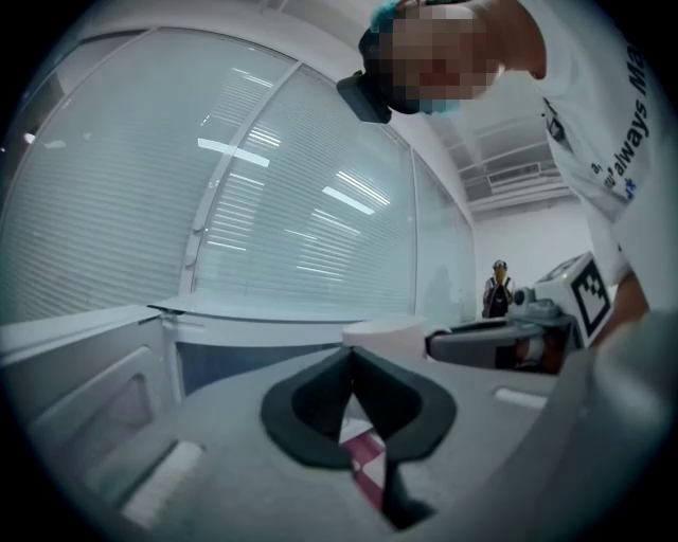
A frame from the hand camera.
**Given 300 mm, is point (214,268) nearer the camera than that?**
No

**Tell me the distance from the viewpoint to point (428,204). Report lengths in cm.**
129.0 cm

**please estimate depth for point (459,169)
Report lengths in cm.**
227.1 cm

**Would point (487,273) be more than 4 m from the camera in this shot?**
No

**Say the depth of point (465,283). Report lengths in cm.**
193.6 cm

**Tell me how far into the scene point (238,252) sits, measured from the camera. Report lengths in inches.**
17.4 in

